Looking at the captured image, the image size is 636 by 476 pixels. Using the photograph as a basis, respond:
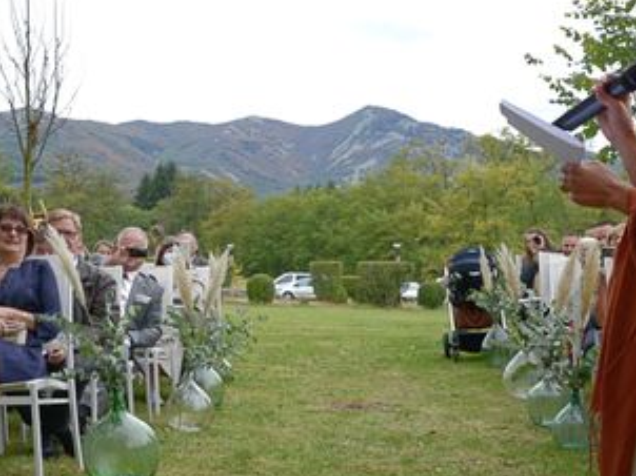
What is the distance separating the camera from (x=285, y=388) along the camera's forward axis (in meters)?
11.7

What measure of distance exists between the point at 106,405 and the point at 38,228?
6.09 feet

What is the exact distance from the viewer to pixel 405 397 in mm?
11185

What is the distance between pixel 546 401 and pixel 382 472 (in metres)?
2.24

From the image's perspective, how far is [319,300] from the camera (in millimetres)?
45336

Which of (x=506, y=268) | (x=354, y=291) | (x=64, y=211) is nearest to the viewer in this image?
(x=64, y=211)

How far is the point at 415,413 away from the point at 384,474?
2.88 metres

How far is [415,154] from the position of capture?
66610mm

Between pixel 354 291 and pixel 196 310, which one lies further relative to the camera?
pixel 354 291

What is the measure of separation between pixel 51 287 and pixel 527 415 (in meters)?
4.30

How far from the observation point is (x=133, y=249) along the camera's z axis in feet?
32.4

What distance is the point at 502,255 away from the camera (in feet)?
38.5

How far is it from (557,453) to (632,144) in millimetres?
5392

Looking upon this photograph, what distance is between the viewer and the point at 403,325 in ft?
81.5

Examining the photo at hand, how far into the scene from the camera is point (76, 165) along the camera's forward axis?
64795mm

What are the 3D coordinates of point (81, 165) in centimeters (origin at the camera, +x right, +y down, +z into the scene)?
(-1388, -425, 6635)

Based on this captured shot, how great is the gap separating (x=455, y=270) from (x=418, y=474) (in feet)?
26.5

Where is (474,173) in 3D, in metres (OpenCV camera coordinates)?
(6.37, -2.65, 47.92)

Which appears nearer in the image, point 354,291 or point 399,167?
point 354,291

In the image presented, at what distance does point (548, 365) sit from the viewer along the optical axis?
28.4 ft

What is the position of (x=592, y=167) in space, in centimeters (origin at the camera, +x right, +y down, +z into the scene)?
(63, -17, 274)

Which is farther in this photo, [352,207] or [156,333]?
[352,207]

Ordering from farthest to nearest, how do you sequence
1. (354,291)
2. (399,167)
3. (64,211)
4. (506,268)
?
(399,167)
(354,291)
(506,268)
(64,211)
